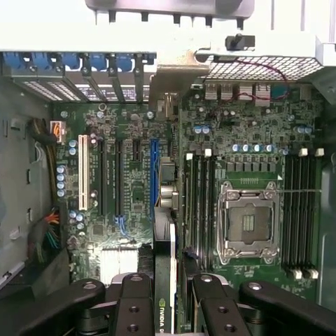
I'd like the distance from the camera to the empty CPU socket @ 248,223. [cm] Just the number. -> 33.9
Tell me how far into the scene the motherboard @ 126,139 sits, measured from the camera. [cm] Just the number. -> 32.3
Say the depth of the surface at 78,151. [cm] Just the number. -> 31.3
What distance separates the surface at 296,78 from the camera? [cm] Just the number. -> 28.6
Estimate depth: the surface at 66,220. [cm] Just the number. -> 31.1
